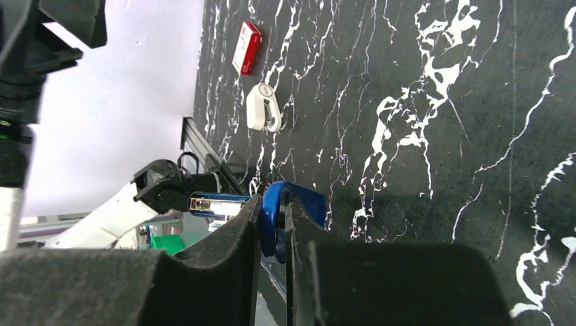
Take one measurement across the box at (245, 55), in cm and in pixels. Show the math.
Real span ≈ 7.5 cm
Opposite edges: (240, 74), (254, 25)
Span in pixels = sqrt((254 - 240)^2 + (74 - 25)^2) = 51 px
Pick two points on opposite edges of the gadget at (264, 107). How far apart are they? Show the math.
Real span ≈ 4.3 cm
Opposite edges: (246, 107), (278, 107)
Span in pixels = 278 - 246 = 32 px
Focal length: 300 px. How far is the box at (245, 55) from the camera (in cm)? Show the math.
Depth = focal length * real span / span in pixels = 300 * 7.5 / 51 = 44.1 cm
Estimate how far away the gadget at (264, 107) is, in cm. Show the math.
Depth = focal length * real span / span in pixels = 300 * 4.3 / 32 = 40.3 cm
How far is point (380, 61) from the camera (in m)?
0.255
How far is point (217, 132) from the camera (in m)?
0.601
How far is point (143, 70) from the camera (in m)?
0.693
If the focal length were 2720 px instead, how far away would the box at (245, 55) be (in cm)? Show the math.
Depth = focal length * real span / span in pixels = 2720 * 7.5 / 51 = 400.0 cm
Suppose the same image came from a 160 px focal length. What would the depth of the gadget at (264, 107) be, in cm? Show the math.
Depth = focal length * real span / span in pixels = 160 * 4.3 / 32 = 21.5 cm
